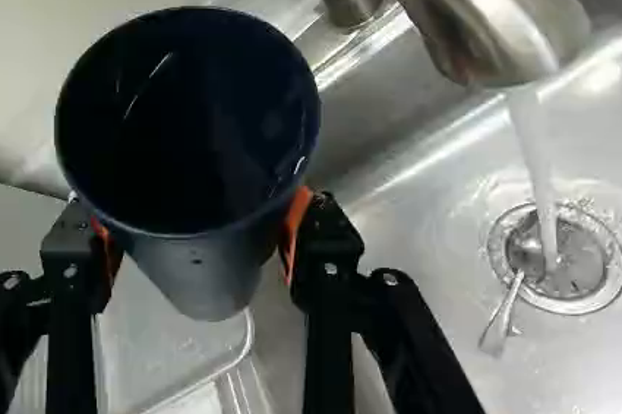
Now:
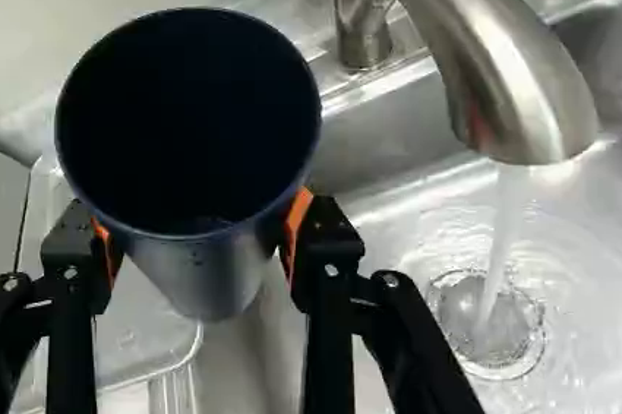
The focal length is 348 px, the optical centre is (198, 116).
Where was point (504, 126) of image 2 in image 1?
[487, 53]
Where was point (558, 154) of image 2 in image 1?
[552, 66]
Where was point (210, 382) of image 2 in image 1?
[274, 374]
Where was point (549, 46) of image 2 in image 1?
out of view
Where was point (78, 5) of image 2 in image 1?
[66, 37]
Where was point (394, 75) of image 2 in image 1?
[393, 23]
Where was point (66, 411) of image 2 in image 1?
on the gripper
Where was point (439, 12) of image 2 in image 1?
out of view
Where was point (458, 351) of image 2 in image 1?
[534, 292]
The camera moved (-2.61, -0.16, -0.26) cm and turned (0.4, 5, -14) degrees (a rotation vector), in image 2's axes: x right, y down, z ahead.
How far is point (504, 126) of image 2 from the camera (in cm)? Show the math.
In image 1: (487, 53)
Lens distortion: small
Corrected for the turn = (487, 53) rotated by (-0.4, -5, 14) degrees = (445, 123)
Parallax in x = 445 - 504 = -59 px
Pixels from centre = 445 - 198 = 247 px
Depth = (focal length * move right - pixels from centre * move ahead) / parallax = (348 * (-2.61) - 247 * (-0.26)) / (-59) = (-908.28 - (-64.22)) / (-59) = -844.06 / (-59) = 14.3 cm
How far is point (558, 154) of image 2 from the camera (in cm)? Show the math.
In image 1: (552, 66)
Lens distortion: too large to triangulate
Estimated depth ≈ 13.2 cm
